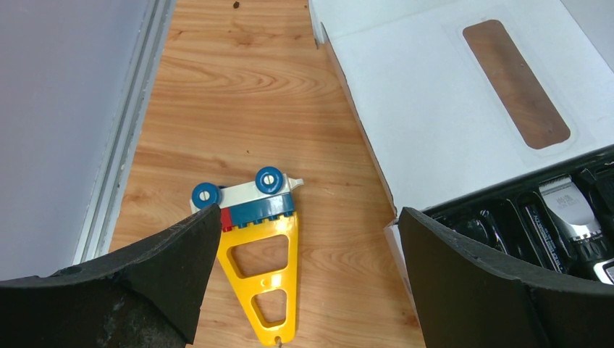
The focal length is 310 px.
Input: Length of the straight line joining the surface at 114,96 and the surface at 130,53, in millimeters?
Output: 73mm
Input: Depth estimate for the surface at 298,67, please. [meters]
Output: 0.395m
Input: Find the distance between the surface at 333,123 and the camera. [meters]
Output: 0.375m
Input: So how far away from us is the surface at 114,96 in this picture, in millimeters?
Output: 444mm
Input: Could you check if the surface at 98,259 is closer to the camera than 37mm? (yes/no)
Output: no
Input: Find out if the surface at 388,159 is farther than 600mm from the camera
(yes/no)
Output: no
